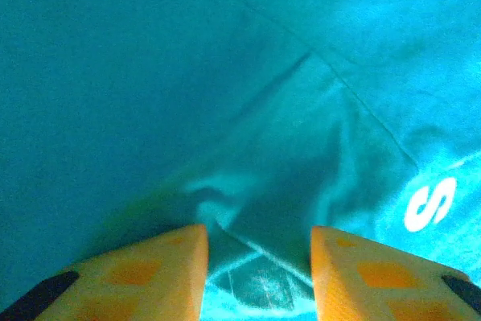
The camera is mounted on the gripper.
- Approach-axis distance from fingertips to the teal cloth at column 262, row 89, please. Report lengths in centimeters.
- 2.0 centimeters
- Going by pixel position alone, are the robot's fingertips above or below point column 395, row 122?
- Below
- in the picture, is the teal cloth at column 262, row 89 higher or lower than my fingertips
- Higher
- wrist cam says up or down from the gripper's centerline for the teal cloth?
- Up
